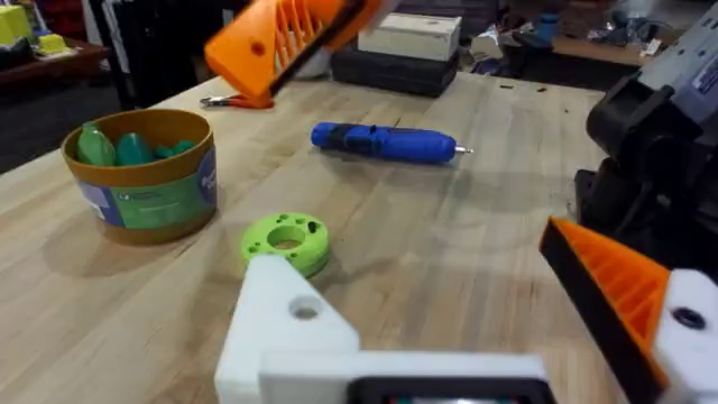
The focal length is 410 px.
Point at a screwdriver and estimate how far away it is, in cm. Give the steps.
Pixel: (387, 141)
Endpoints: (311, 137), (472, 150)
Span in pixels = sqrt((472 - 311)^2 + (150 - 137)^2) = 162 px
Physical span: about 23.6 cm
Depth = focal length * physical span / span in pixels = 410 * 23.6 / 162 = 59.7 cm
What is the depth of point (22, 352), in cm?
32.0
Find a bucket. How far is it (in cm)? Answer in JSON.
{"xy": [153, 198], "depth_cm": 38.7}
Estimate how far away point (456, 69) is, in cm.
88.1
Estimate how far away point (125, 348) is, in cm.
32.5
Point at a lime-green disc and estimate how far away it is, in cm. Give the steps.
Pixel: (290, 235)
Endpoints: (247, 231), (328, 251)
Span in pixels = sqrt((328 - 247)^2 + (251 - 231)^2) = 83 px
Physical span: about 8.7 cm
Depth = focal length * physical span / span in pixels = 410 * 8.7 / 83 = 43.0 cm
